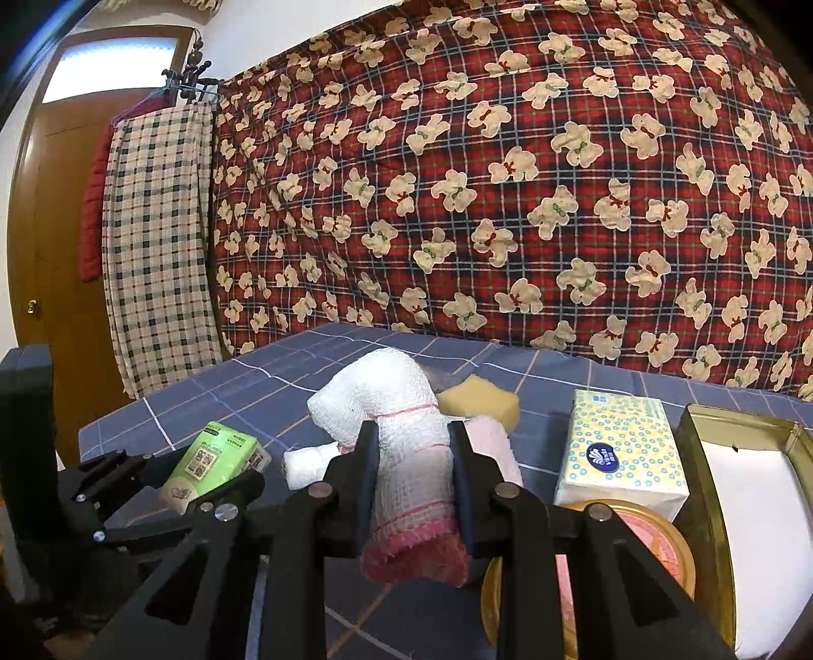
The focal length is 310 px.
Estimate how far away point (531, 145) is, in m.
0.353
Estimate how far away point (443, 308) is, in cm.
53.1
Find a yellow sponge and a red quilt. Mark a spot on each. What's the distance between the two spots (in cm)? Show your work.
Yellow sponge: at (475, 397), depth ≈ 27.9 cm
Red quilt: at (580, 177), depth ≈ 33.9 cm
Offset across the image ≈ 33.4 cm
Depth offset = 33.9 - 27.9 = 6.0 cm
Distance = √(offset across the image² + depth offset²) = √(33.4² + 6.0²) = 33.9 cm
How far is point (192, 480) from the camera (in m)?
0.134
